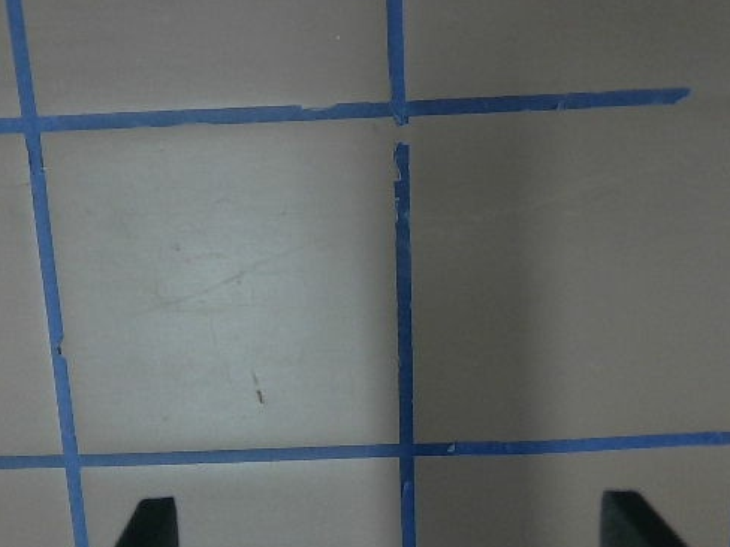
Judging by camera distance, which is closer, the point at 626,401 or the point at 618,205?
the point at 618,205

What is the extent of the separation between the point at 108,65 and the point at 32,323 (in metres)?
0.18

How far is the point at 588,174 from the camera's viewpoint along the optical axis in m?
0.46

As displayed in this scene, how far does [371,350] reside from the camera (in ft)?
1.59

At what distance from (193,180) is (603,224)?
0.897 feet

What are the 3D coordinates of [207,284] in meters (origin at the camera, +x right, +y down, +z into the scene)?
(-0.108, 0.008, 0.469)

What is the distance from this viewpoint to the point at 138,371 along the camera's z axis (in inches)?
18.95

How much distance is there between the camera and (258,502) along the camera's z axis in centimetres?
50.7

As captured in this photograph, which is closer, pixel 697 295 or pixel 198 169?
pixel 198 169

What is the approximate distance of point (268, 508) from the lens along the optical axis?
508 mm

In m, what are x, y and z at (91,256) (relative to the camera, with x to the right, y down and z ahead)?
(-0.185, -0.012, 0.462)

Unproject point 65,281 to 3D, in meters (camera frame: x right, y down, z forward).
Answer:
(-0.205, 0.006, 0.465)

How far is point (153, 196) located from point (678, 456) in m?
0.41

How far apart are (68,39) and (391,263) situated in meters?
0.25

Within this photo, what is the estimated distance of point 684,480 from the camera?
0.51m

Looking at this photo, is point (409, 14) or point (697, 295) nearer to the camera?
point (409, 14)

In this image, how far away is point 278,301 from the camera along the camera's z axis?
1.553 feet

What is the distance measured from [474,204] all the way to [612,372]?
0.15 metres

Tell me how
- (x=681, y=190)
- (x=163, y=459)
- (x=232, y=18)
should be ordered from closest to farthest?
1. (x=232, y=18)
2. (x=681, y=190)
3. (x=163, y=459)

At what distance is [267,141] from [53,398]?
0.24 meters

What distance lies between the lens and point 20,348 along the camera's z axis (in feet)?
1.56

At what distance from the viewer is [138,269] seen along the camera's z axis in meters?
0.47

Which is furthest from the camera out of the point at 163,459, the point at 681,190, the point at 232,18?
the point at 163,459
